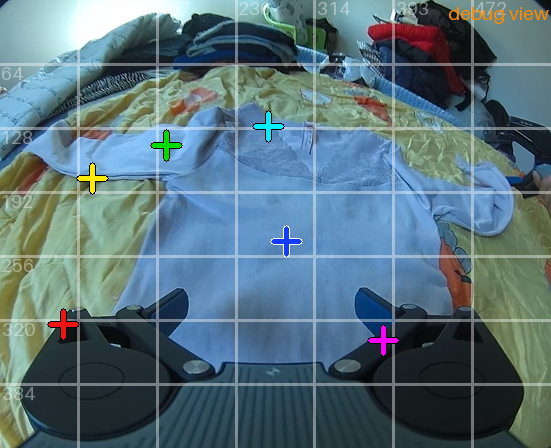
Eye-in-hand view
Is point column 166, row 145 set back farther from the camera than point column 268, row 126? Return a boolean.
False
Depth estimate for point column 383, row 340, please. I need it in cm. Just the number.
7.0
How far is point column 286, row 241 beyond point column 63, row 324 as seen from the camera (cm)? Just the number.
15.9
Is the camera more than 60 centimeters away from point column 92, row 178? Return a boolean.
False
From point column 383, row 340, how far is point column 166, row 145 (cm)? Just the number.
30.0
